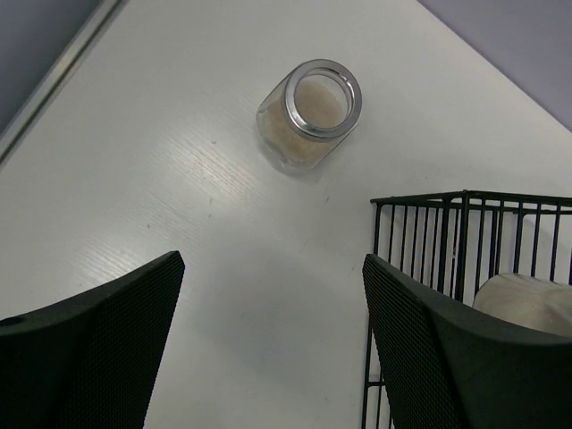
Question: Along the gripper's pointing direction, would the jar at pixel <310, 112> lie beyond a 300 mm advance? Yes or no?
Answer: no

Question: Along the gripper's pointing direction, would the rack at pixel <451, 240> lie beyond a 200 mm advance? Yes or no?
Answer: no

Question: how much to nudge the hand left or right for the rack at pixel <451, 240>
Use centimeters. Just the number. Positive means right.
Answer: 20.6

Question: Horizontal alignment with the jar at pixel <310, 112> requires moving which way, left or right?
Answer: right

